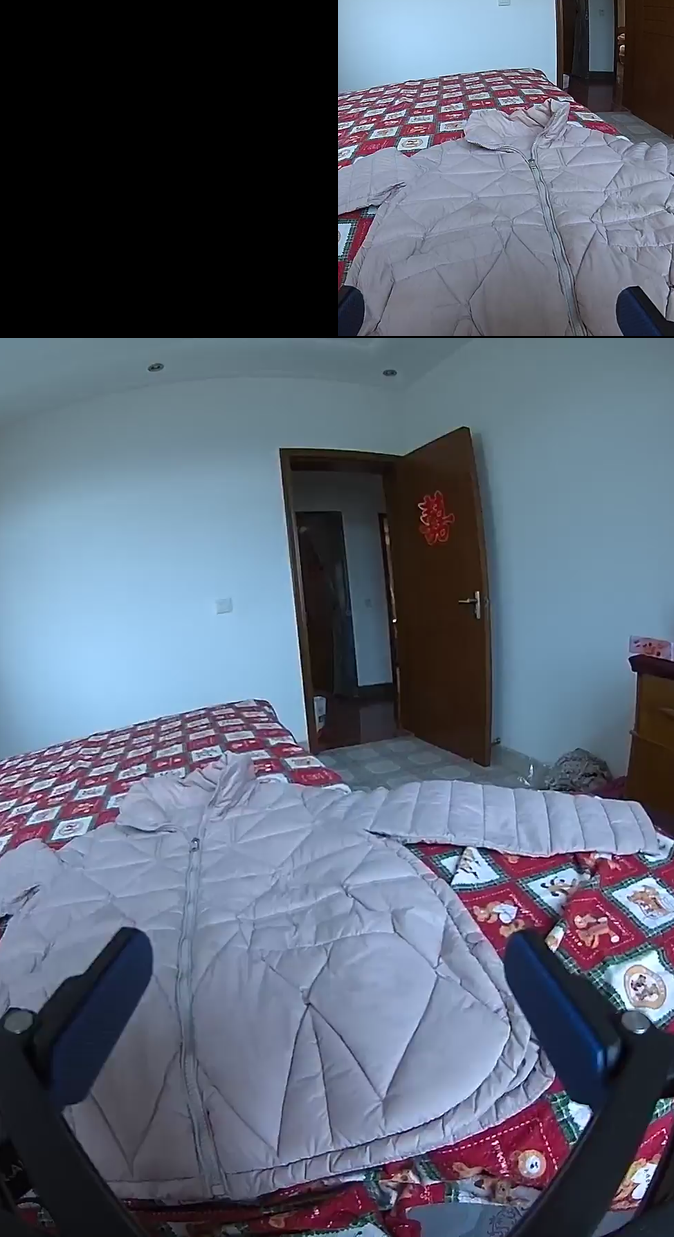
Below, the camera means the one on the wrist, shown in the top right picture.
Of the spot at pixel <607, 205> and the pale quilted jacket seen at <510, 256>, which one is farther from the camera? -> the spot at pixel <607, 205>
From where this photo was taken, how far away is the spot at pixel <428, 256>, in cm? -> approximately 32 cm
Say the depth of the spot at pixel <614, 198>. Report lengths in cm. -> approximately 41 cm
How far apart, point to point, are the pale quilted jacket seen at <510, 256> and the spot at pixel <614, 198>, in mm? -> approximately 180 mm
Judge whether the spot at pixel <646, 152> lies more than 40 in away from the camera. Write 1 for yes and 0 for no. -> 0
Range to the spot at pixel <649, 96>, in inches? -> approximately 100 in
